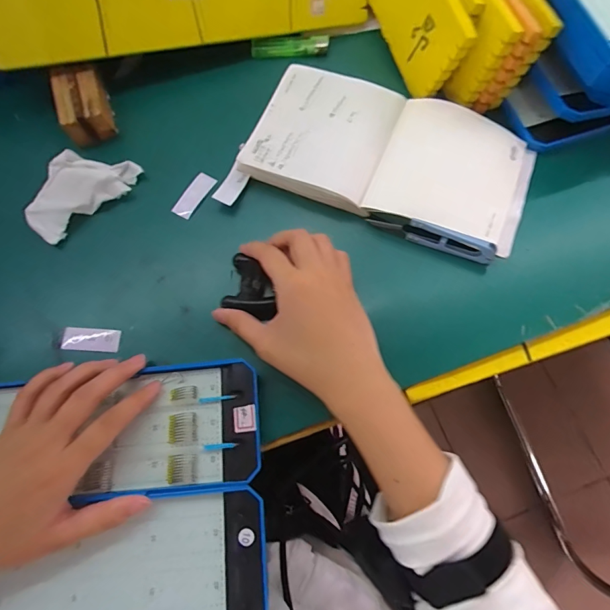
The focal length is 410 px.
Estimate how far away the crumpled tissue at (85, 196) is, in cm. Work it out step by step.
Edge pixels: (33, 231), (129, 160)
Real size: about 10.7 cm
Size in pixels = sqrt((129 - 33)^2 + (231 - 160)^2) = 119 px
Distance = focal length * real size / size in pixels = 410 * 10.7 / 119 = 36.9 cm
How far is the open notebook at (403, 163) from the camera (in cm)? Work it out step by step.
Edge pixels: (266, 107), (523, 208)
Real size: about 24.3 cm
Size in pixels = sqrt((523 - 266)^2 + (208 - 107)^2) = 276 px
Distance = focal length * real size / size in pixels = 410 * 24.3 / 276 = 36.1 cm
